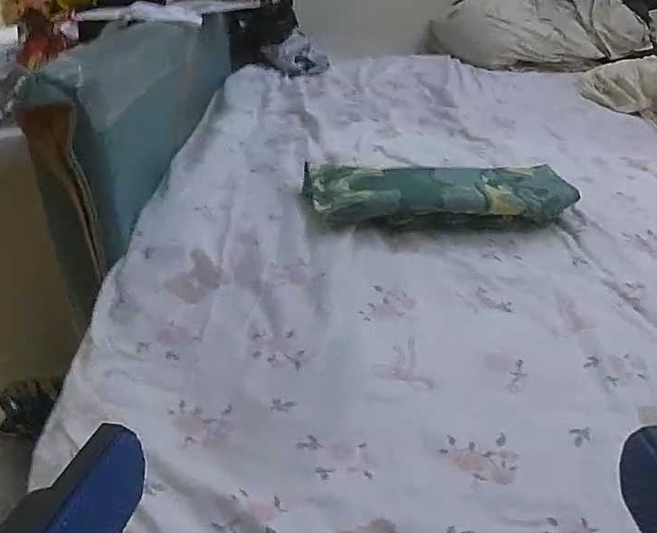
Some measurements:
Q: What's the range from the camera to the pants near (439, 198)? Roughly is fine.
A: That's 603 millimetres.
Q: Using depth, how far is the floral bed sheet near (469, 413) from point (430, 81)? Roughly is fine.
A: They're about 1019 millimetres apart.
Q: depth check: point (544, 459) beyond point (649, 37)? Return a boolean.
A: False
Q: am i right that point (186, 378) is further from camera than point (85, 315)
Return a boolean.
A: False
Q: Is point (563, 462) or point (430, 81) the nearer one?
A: Point (563, 462) is the nearer one.
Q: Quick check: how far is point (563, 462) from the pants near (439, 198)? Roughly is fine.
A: roughly 333 millimetres
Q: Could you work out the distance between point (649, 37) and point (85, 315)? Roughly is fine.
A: 1612 millimetres
